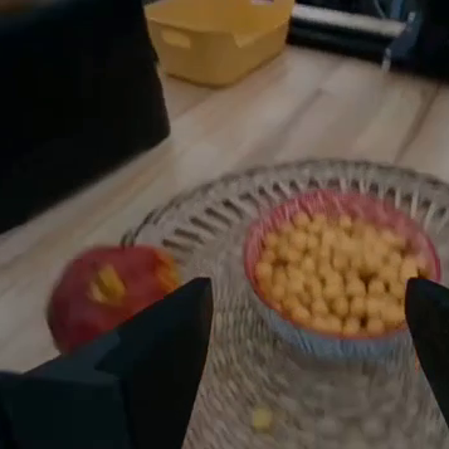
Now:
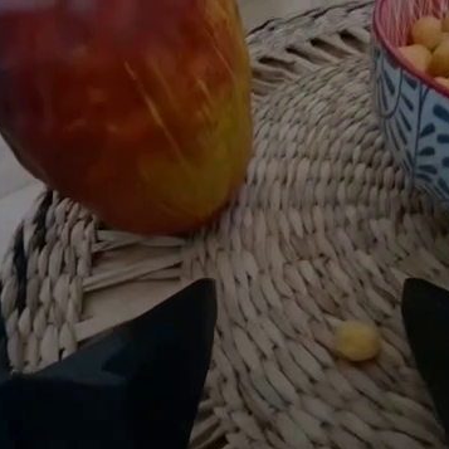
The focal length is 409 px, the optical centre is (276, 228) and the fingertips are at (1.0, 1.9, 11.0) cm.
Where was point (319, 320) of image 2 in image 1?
[242, 411]
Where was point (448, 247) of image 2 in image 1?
[300, 356]
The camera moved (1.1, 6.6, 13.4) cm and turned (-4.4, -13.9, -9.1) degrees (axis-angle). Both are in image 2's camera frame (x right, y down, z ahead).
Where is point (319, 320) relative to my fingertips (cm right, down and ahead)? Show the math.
In image 1: (242, 411)
Lens distortion: small
Without the rotation = (242, 411) rotated by (4.4, 13.9, 9.1) degrees = (316, 375)
Parallax in y = 375 − 320 = 55 px
Pixels from centre = 375 − 228 = 147 px
Depth = (focal length × move down − pixels from centre × move ahead) ÷ parallax = (409 × 6.6 − 147 × 13.4) ÷ 55 = (2699.4 − 1969.8) ÷ 55 = 729.6 ÷ 55 = 13.3 cm
Right of the camera = (x − centre x) × depth ÷ focal length = (319 − 276) × 13.3 ÷ 409 = 1.4 cm
Down from the camera = (y − centre y) × depth ÷ focal length = (320 − 228) × 13.3 ÷ 409 = 3.0 cm
Offset = (right, down, depth) − fingertips = (1.4, 3.0, 13.3) − (1.0, 1.9, 11.0) = (0.4, 1.1, 2.3) cm
Between the fingers? no
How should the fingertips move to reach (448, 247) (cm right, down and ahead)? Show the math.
In image 1: (300, 356)
Lens distortion: small
Without the rotation = (300, 356) rotated by (4.4, 13.9, 9.1) degrees = (382, 337)
Parallax in y = 337 − 247 = 90 px
Pixels from centre = 337 − 228 = 109 px
Depth = (focal length × move down − pixels from centre × move ahead) ÷ parallax = (409 × 6.6 − 109 × 13.4) ÷ 90 = (2699.4 − 1460.6) ÷ 90 = 1238.8 ÷ 90 = 13.8 cm
Right of the camera = (x − centre x) × depth ÷ focal length = (448 − 276) × 13.8 ÷ 409 = 5.8 cm
Down from the camera = (y − centre y) × depth ÷ focal length = (247 − 228) × 13.8 ÷ 409 = 0.6 cm
Offset = (right, down, depth) − fingertips = (5.8, 0.6, 13.8) − (1.0, 1.9, 11.0) = (4.8, -1.3, 2.8) cm
Between the fingers? no
